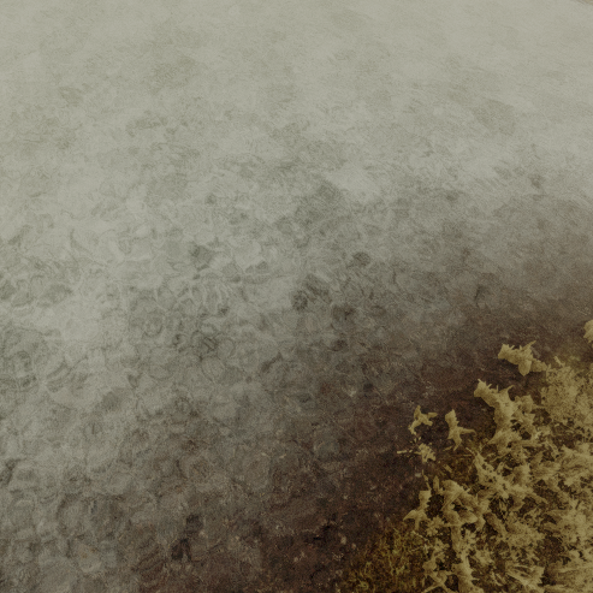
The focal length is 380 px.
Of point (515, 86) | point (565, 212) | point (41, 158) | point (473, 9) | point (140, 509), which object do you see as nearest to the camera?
point (140, 509)

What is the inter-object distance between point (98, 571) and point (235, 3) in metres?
13.5

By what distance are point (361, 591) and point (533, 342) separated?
3644 millimetres

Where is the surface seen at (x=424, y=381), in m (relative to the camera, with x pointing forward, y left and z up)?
(4.98, -1.71, -1.14)

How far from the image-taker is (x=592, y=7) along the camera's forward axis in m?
11.8

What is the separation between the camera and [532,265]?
6.10 m

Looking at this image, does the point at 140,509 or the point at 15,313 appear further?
the point at 15,313

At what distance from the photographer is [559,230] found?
6563 mm

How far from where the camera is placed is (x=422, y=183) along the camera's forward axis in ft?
23.7

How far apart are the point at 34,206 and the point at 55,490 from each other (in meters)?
4.71

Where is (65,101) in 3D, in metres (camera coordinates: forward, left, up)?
(8.55, 4.79, 4.07)

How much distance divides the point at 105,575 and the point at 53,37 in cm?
1164

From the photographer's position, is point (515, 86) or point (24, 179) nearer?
point (24, 179)

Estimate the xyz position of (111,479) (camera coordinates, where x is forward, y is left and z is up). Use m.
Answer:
(4.42, 2.03, -2.03)

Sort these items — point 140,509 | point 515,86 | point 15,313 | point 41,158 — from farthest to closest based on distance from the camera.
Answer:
point 515,86 → point 41,158 → point 15,313 → point 140,509

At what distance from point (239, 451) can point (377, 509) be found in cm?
168

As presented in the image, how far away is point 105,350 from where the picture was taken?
5.31m

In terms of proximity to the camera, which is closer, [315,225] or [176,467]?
[176,467]

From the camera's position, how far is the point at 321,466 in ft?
14.5

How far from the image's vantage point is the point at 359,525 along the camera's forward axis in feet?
13.4

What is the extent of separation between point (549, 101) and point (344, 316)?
8.22m

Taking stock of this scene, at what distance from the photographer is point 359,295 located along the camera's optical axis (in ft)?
18.9

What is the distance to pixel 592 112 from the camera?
8.79 m
